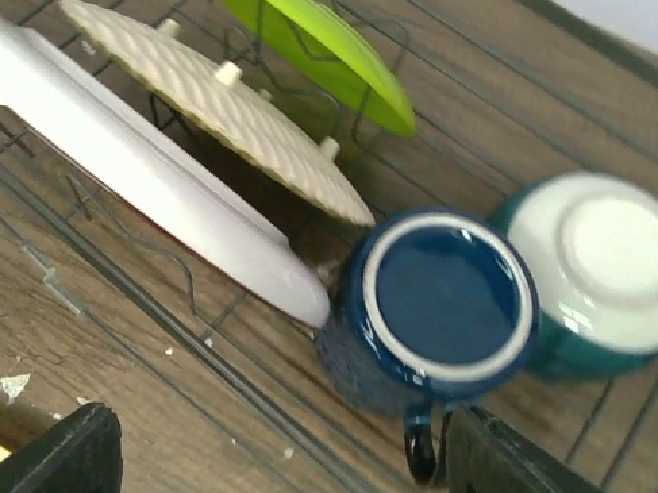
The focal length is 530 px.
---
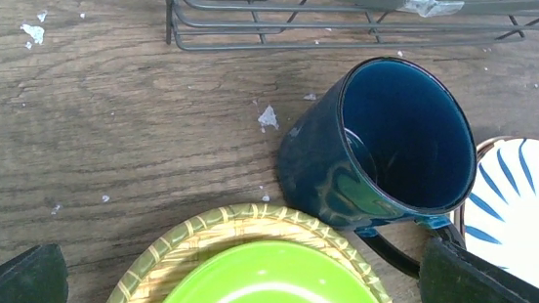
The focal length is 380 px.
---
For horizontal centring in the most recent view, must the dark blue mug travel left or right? left
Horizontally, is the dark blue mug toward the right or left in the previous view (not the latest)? right
